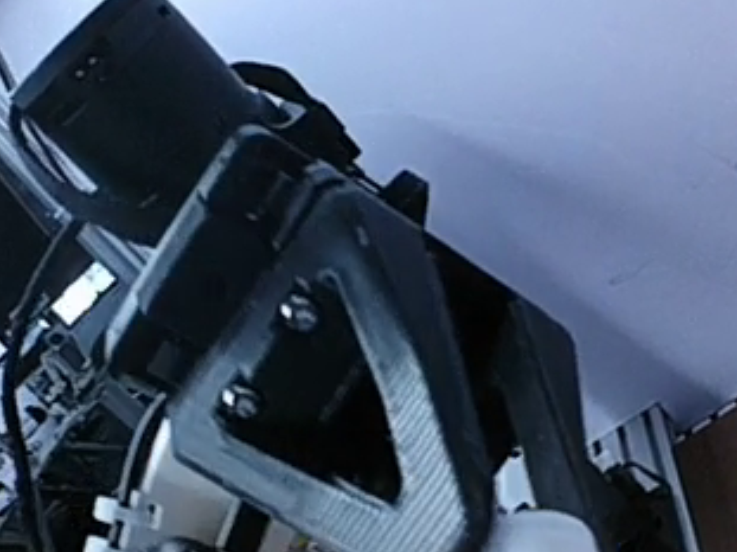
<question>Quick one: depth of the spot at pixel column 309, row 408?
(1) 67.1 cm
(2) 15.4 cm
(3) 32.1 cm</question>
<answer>(2)</answer>
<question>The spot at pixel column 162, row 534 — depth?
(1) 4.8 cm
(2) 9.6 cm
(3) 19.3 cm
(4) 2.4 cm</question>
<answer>(3)</answer>
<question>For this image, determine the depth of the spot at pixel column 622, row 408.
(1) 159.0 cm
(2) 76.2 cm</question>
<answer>(2)</answer>
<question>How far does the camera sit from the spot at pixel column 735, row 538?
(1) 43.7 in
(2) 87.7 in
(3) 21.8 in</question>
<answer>(3)</answer>
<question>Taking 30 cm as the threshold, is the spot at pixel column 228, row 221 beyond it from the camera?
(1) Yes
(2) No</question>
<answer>(2)</answer>
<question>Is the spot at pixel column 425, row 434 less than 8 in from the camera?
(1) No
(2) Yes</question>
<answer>(2)</answer>
